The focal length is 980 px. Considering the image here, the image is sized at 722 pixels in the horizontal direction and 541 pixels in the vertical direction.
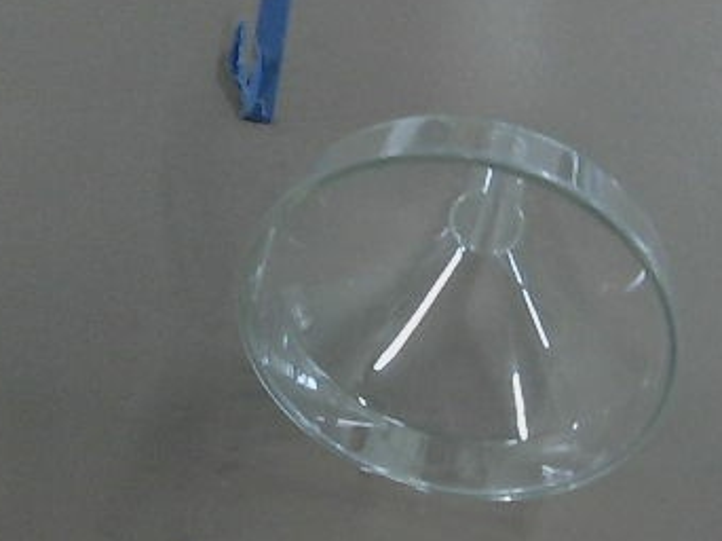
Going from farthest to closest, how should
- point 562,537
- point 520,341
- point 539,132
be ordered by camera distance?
1. point 539,132
2. point 520,341
3. point 562,537

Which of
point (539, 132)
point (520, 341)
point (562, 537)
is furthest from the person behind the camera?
point (539, 132)

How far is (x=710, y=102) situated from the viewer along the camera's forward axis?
0.332m

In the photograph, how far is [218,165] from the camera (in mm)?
326

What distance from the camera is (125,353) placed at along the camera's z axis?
0.305m

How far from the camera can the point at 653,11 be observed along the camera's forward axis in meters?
0.345

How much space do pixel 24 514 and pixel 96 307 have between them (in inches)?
2.54

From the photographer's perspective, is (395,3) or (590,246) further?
(395,3)

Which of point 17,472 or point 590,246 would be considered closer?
point 17,472

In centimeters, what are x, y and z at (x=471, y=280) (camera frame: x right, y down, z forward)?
(3.5, 0.3, 31.1)

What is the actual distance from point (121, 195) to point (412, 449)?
4.81 inches

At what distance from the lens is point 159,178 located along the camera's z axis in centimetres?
32.5

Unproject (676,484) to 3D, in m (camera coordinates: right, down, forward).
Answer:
(0.096, 0.065, 0.287)

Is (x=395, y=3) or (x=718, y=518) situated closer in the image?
(x=718, y=518)

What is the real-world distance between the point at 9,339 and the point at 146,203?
0.191 ft

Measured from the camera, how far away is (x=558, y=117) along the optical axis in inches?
13.03

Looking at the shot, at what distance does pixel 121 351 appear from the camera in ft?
1.001

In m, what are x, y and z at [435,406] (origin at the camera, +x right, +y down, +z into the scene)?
(0.023, 0.041, 0.296)

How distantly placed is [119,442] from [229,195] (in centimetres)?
8.5

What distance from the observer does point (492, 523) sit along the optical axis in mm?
285

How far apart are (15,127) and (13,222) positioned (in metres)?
0.033

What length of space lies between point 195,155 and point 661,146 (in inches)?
6.06

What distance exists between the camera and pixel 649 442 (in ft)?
0.957
